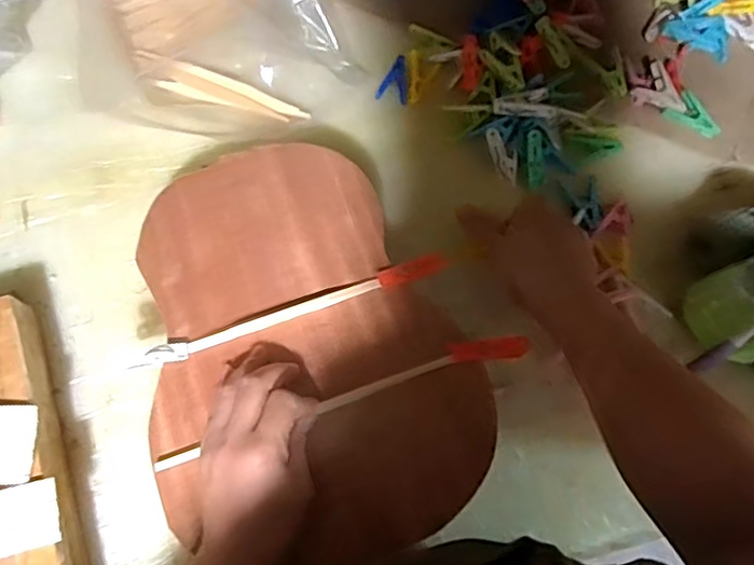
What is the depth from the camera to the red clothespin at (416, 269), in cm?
47.8
